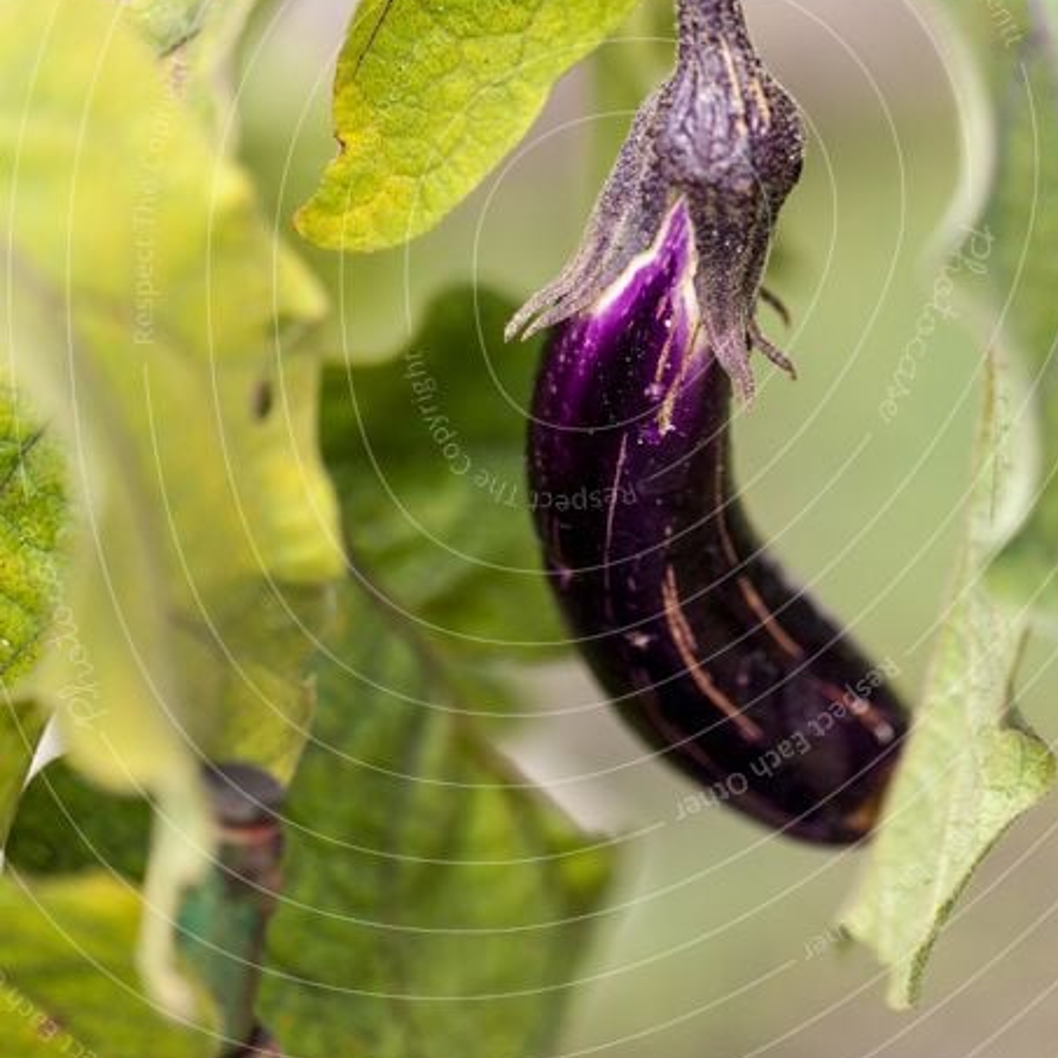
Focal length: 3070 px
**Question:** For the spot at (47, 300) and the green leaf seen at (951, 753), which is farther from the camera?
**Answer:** I think the green leaf seen at (951, 753).

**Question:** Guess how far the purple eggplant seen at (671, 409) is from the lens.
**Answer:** About 47.8 cm from the camera.

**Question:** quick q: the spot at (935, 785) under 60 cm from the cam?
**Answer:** yes

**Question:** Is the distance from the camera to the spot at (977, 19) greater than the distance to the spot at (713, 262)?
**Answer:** no

